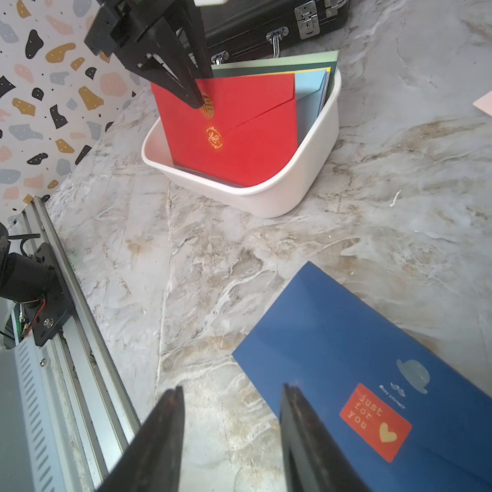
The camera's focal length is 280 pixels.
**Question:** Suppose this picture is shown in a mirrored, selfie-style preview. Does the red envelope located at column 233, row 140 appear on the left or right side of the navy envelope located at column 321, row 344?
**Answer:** Right.

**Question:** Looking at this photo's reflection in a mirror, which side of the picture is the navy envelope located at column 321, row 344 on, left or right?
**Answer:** Left.

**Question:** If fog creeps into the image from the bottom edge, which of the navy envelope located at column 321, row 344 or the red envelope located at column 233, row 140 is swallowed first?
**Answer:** The navy envelope.

